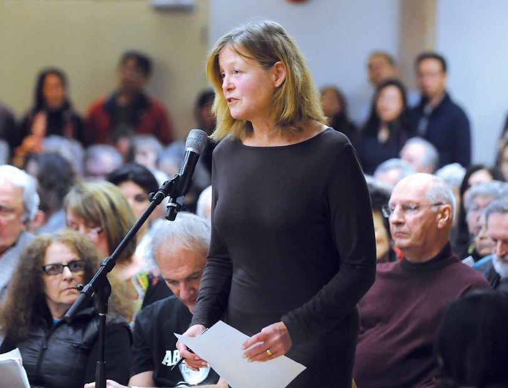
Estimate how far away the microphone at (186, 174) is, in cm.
456.1
